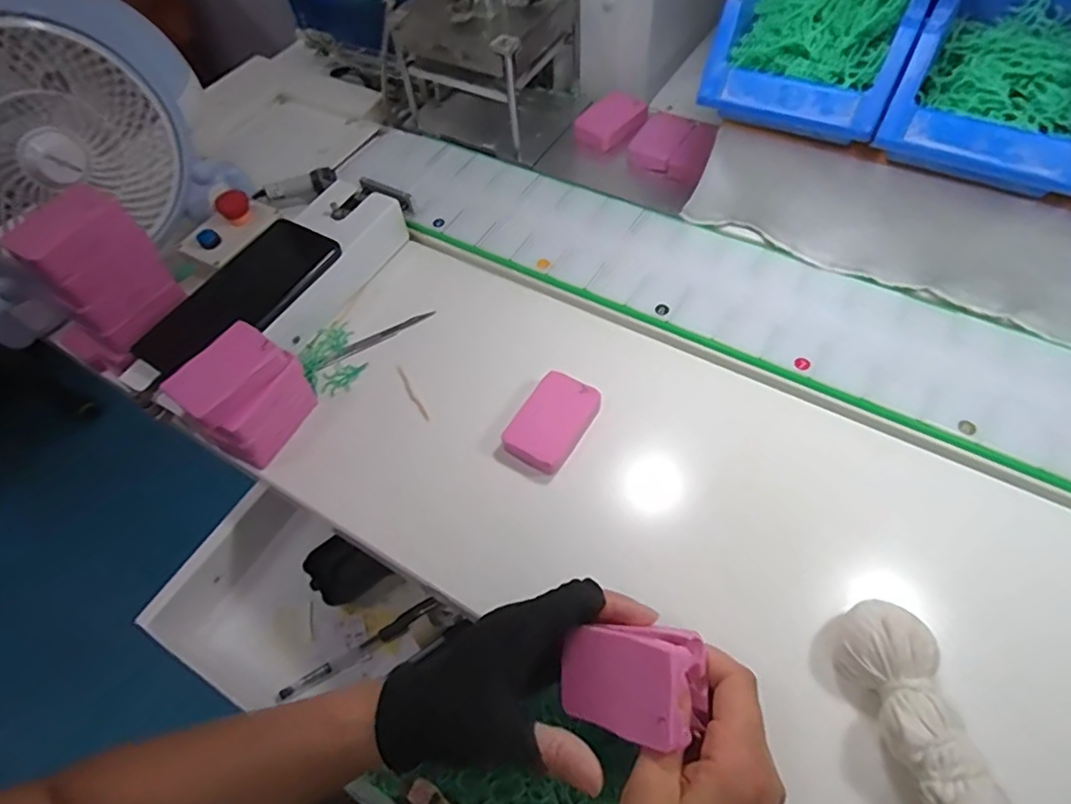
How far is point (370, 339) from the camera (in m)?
0.504
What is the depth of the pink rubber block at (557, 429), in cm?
43.5
